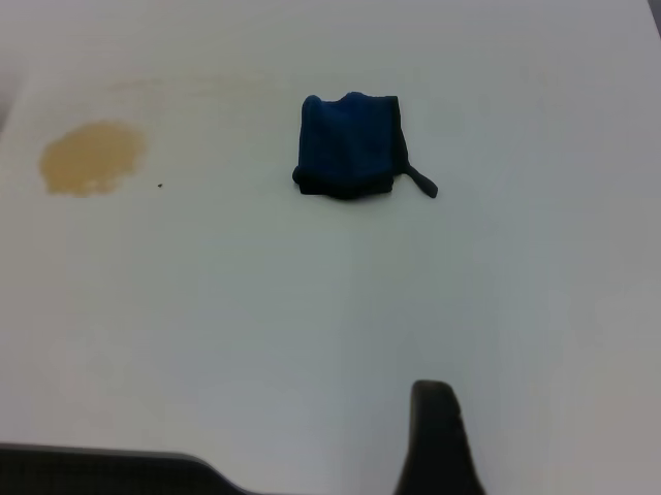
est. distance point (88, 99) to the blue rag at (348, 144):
0.284 m
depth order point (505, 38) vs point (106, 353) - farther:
point (505, 38)
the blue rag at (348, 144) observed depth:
0.585 m
